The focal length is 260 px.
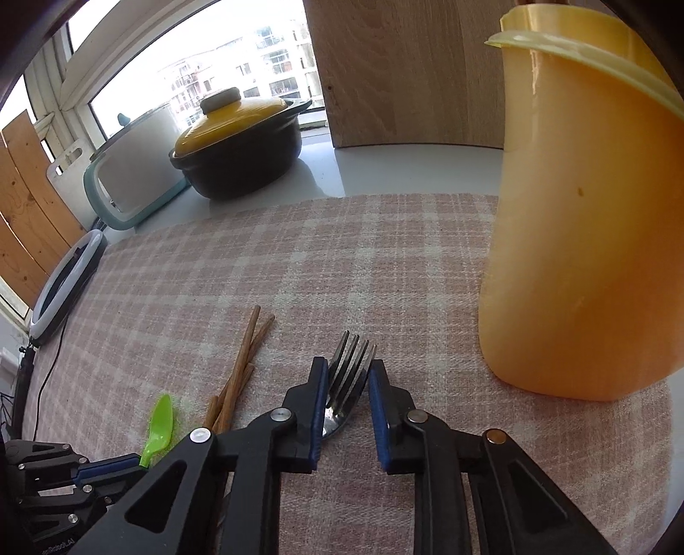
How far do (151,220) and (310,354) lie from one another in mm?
353

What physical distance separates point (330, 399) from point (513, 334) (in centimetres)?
8.6

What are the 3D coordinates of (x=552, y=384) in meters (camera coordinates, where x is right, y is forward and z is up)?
(0.093, 0.085, -0.039)

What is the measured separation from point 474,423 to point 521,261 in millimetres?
79

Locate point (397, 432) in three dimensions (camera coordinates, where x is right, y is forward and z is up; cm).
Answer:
(1.6, 7.2, -4.2)

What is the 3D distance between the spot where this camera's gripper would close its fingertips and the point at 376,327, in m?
0.029

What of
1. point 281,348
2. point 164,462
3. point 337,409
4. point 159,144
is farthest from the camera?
point 159,144

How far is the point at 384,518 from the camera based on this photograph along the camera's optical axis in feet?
0.280

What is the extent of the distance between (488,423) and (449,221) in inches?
5.64

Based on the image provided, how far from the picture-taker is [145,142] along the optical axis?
244 mm

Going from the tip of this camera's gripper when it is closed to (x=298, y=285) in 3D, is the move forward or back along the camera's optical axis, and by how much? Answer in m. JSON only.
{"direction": "forward", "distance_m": 0.042}

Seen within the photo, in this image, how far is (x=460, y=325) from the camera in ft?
0.441

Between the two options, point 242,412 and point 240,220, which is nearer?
point 242,412

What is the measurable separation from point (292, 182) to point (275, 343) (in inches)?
7.54

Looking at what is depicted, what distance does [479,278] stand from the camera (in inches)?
5.88

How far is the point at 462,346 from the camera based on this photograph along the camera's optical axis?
128mm

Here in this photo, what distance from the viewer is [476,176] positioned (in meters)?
0.221

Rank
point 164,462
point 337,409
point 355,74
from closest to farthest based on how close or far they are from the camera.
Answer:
point 164,462 → point 337,409 → point 355,74

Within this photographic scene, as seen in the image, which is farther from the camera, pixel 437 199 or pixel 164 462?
pixel 437 199

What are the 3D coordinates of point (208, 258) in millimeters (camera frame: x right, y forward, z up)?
(-121, 210, 35)

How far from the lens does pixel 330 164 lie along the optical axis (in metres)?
0.274

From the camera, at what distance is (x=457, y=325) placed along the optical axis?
0.135m

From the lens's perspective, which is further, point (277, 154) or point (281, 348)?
point (277, 154)

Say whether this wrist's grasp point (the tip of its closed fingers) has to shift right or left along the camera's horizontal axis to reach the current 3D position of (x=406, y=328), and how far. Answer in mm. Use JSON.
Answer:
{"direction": "right", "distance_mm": 33}

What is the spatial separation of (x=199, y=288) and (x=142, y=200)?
257 millimetres

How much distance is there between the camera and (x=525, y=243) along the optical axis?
0.207 ft

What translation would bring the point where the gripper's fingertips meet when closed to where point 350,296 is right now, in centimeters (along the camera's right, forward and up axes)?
(0.3, 3.0, 3.7)
